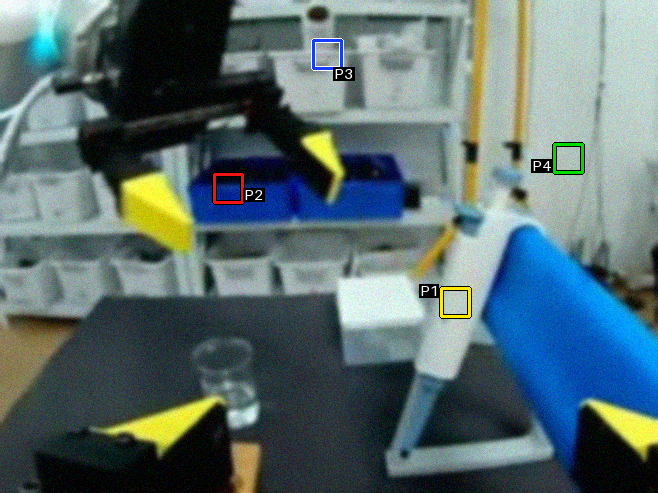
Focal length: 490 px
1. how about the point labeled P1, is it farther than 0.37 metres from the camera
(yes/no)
no
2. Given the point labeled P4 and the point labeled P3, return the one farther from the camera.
The point labeled P4, I'd say.
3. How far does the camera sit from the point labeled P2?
Estimated at 1.86 metres.
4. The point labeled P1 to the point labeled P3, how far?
I get 1.53 metres.
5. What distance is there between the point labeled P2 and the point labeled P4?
About 1.74 metres apart.
